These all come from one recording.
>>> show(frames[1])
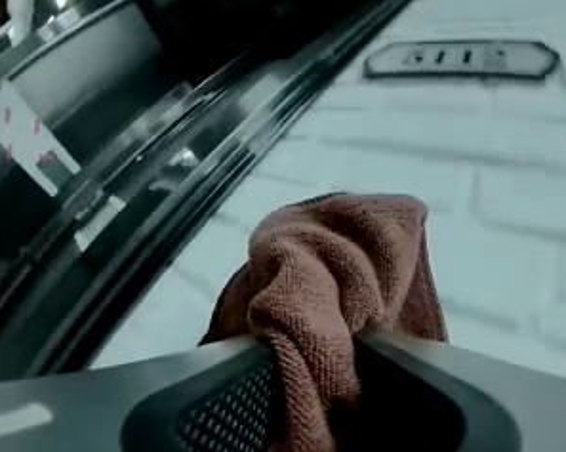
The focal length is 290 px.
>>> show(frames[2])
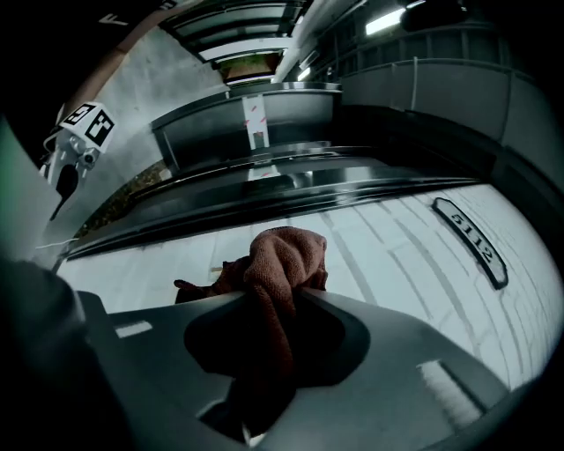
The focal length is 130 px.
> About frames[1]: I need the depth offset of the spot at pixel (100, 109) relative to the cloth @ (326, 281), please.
About 62 in.
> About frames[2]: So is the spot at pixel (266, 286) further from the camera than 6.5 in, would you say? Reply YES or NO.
NO.
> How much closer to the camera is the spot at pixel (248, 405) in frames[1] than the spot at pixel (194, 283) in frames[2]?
3 in.
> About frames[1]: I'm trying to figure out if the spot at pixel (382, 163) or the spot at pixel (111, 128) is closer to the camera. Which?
The spot at pixel (382, 163).
